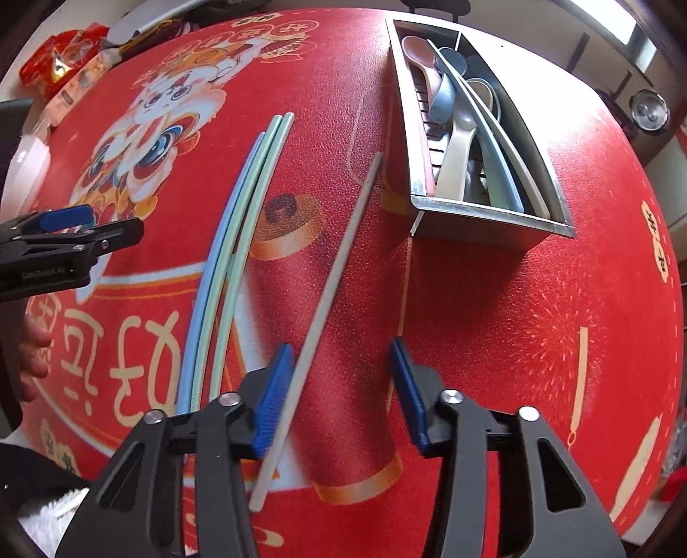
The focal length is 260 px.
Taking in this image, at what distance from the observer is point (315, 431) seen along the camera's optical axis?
0.381ft

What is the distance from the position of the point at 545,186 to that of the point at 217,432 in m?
0.191

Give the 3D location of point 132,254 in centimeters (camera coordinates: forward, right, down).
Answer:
(14.9, -14.9, -2.2)

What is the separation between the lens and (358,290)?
0.443 ft

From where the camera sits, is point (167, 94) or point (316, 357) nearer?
point (316, 357)

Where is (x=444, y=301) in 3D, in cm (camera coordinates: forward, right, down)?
(13.2, 5.6, 0.8)

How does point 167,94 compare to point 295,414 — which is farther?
point 167,94

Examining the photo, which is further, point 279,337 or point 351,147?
point 351,147

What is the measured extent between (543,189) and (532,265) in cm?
4.8

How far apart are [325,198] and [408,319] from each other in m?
0.084

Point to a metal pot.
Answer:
(649, 112)

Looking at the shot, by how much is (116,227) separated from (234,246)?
0.082m

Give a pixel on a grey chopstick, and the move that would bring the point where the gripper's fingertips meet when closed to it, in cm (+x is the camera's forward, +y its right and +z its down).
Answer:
(339, 266), offset (1.0, 0.0, -4.6)

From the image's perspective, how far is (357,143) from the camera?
0.537ft

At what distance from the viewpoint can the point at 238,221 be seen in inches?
5.68

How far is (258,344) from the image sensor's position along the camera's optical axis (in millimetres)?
129

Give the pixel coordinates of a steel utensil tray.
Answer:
(481, 215)

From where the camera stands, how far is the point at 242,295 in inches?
5.37

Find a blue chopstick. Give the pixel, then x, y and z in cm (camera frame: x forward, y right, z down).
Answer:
[212,265], at (13.7, -7.1, -1.1)

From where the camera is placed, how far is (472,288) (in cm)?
13.2

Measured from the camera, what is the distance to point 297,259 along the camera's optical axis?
0.141 metres
